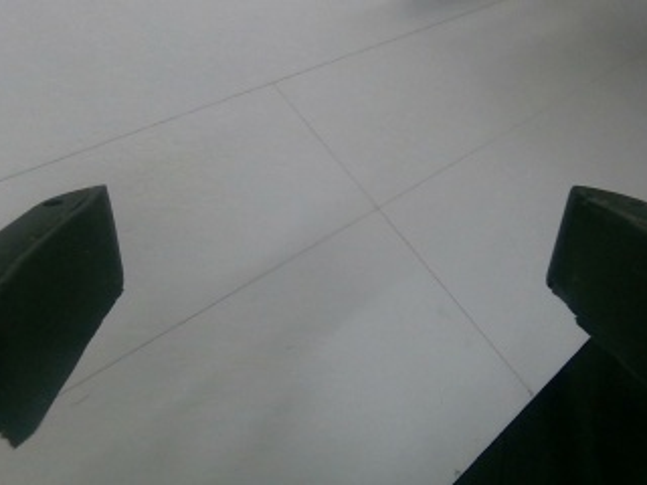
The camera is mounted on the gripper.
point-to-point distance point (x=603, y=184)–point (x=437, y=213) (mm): 117
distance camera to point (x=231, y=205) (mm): 198
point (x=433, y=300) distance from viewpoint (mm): 200
